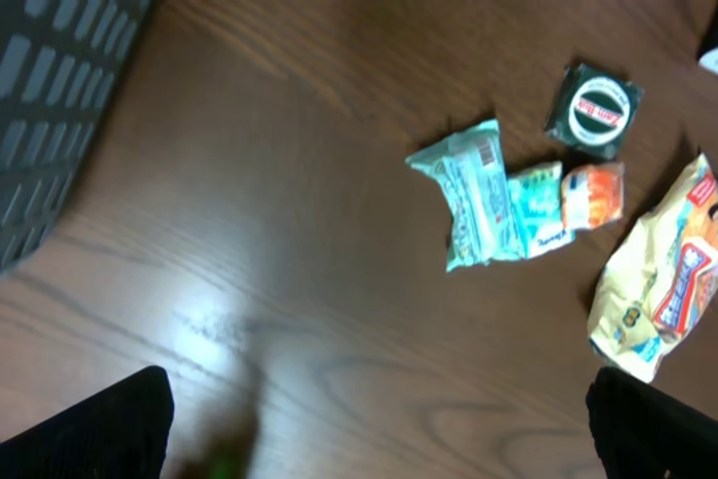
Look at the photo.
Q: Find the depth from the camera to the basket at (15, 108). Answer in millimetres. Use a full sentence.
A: The estimated depth of the basket at (15, 108) from the camera is 201 mm.
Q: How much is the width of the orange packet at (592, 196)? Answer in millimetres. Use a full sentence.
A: Edge to edge, the orange packet at (592, 196) spans 53 mm.
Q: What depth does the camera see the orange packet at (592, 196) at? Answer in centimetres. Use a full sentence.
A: The distance between the lens and the orange packet at (592, 196) is 35.4 cm.
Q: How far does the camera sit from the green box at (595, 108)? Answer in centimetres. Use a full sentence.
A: Along the camera's viewing axis, the green box at (595, 108) is 36.7 cm out.
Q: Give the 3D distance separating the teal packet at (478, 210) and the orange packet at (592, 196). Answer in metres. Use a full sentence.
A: A string stretched from the teal packet at (478, 210) to the orange packet at (592, 196) would measure 0.094 m.
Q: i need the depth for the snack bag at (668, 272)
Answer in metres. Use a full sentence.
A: Looking through the camera, the snack bag at (668, 272) is about 0.394 m away.
